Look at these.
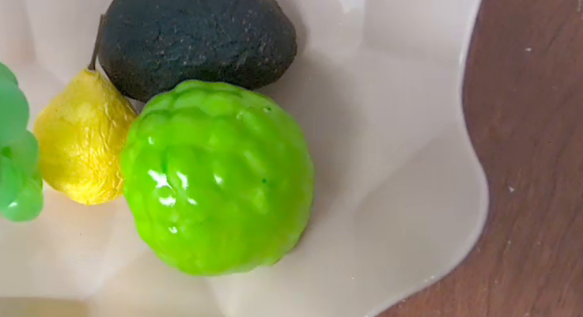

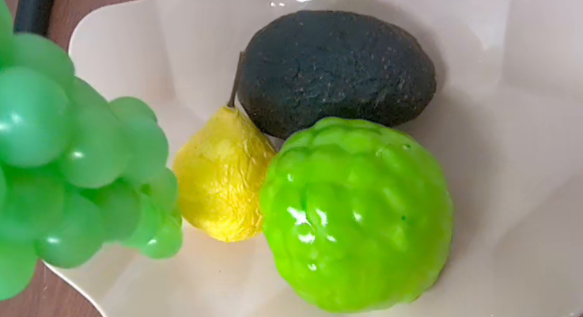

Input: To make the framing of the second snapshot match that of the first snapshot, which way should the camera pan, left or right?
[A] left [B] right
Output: B
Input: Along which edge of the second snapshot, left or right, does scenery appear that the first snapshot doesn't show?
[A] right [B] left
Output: B
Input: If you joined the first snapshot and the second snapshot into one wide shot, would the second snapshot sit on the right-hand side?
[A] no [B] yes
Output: A
